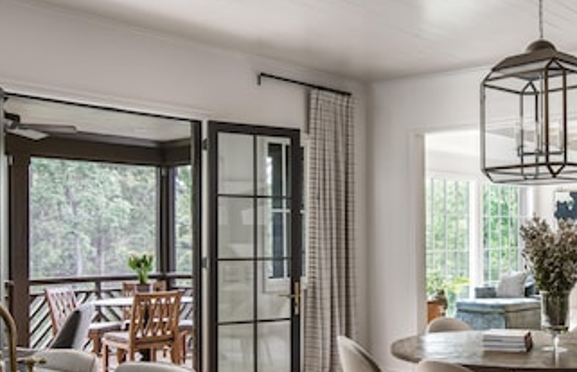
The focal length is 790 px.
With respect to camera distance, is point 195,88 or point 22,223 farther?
point 22,223

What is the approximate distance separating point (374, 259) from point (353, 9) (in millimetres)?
2714

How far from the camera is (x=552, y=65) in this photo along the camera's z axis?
339cm

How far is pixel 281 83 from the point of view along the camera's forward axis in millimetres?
6425

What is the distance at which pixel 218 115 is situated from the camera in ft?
19.5

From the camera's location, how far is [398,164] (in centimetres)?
690

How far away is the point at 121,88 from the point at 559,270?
119 inches

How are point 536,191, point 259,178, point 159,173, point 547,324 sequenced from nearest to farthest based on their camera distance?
1. point 547,324
2. point 259,178
3. point 159,173
4. point 536,191

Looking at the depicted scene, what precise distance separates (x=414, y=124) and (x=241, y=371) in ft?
8.50

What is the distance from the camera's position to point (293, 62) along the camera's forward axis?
6.44 m

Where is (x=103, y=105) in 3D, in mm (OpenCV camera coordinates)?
(-1174, -512, 5268)

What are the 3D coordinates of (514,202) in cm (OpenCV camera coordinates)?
(380, 27, 1292)

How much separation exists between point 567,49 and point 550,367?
9.94ft

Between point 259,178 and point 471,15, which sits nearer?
point 471,15

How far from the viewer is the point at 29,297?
898 centimetres

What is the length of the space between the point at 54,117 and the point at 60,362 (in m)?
5.84

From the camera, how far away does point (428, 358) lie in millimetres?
3910

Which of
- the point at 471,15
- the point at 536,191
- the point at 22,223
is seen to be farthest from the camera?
the point at 536,191

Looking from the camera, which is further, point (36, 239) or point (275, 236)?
point (36, 239)

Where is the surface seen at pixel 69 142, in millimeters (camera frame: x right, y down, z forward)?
(-2486, -480, 9414)

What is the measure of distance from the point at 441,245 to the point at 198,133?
6061 mm

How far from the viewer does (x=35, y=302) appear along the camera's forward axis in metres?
9.34

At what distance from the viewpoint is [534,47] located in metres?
3.53
